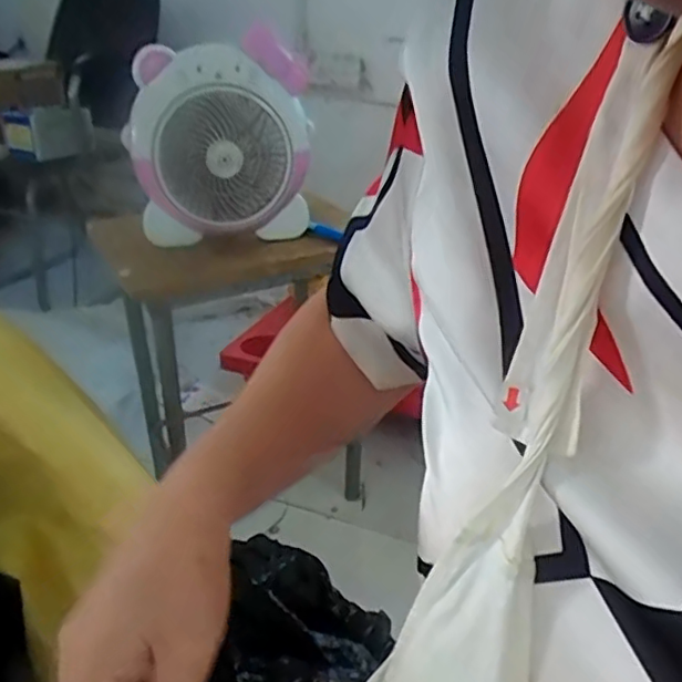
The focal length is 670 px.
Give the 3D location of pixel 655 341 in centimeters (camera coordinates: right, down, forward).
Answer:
(8.8, 0.0, 18.6)

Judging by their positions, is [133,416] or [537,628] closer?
[537,628]

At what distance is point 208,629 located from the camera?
12.33 inches

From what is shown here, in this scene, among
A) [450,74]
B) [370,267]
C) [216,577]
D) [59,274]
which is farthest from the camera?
[59,274]

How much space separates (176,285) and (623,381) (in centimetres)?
78.8

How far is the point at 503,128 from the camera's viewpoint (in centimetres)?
21.9

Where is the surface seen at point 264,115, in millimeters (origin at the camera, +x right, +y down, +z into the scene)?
(-111, -325, 967)

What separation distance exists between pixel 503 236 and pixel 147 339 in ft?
3.277

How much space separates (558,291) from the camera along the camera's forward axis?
0.203m

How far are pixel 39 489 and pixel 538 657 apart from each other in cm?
80.5

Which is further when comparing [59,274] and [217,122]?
[59,274]

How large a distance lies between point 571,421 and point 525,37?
0.405ft

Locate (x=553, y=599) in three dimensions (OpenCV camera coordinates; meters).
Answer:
(0.067, 0.082, 0.212)

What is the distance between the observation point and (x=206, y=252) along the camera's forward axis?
97.0 cm

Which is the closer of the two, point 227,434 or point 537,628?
point 537,628

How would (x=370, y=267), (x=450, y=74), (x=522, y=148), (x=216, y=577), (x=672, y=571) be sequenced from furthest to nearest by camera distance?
(x=370, y=267), (x=216, y=577), (x=450, y=74), (x=522, y=148), (x=672, y=571)

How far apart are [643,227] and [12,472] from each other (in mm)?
864

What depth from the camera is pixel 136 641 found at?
291mm

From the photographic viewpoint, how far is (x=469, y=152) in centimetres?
23.4

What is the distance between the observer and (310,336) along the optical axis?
0.424 m

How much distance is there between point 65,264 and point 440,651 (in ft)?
8.098

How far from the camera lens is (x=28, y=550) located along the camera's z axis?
932 millimetres

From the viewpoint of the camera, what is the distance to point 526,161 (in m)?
0.212
